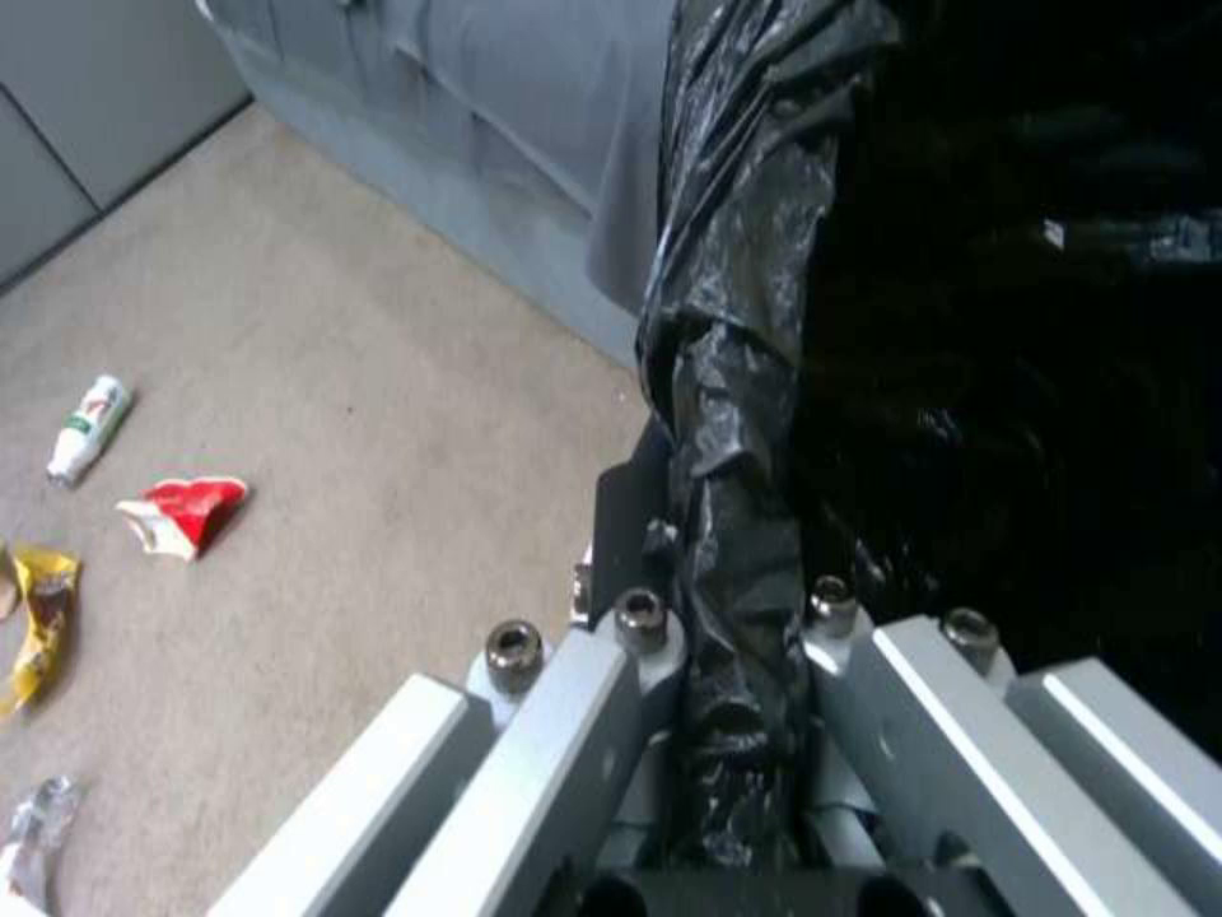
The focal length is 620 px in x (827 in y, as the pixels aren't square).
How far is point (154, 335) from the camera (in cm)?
105.0
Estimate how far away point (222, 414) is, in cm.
88.4
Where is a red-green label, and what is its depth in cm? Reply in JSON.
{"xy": [85, 428], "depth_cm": 90.0}
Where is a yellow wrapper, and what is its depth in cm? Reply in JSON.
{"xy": [38, 619], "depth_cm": 73.7}
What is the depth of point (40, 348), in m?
1.136
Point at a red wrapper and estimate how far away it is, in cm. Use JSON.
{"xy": [185, 512], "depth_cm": 73.7}
